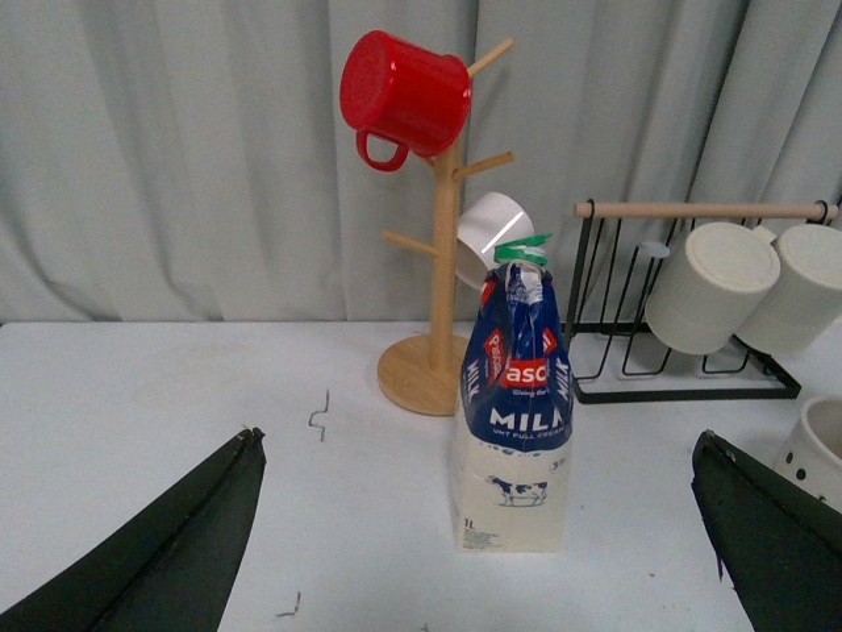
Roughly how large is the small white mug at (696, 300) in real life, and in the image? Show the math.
Physical size ≈ 12.2 cm
Endpoints: (664, 341), (756, 228)
Apparent size = sqrt((756 - 664)^2 + (341 - 228)^2) = 146 px
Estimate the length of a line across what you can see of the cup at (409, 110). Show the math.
Physical size ≈ 9.1 cm
Endpoints: (339, 86), (461, 128)
Apparent size = sqrt((461 - 339)^2 + (128 - 86)^2) = 129 px
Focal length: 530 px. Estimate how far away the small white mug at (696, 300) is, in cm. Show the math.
Depth = focal length * physical size / apparent size = 530 * 12.2 / 146 = 44.3 cm
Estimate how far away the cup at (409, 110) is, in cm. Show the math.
Depth = focal length * physical size / apparent size = 530 * 9.1 / 129 = 37.4 cm
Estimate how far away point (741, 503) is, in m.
0.086
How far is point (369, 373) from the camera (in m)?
0.543
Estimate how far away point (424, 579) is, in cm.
35.1
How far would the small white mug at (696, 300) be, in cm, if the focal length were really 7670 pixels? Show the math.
Depth = focal length * physical size / apparent size = 7670 * 12.2 / 146 = 640.9 cm
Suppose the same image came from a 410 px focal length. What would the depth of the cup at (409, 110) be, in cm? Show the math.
Depth = focal length * physical size / apparent size = 410 * 9.1 / 129 = 28.9 cm
